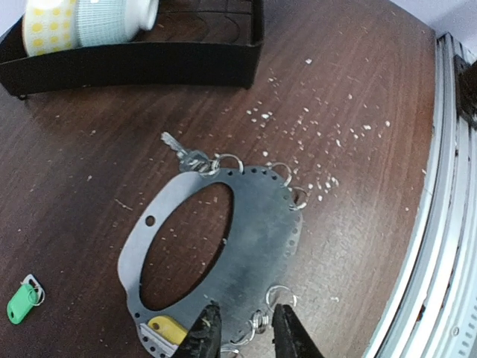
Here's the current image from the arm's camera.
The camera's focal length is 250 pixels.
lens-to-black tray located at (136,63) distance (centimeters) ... 18
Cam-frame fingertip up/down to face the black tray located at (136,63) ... up
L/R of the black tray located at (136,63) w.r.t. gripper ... left
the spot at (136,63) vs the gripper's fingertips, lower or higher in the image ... higher
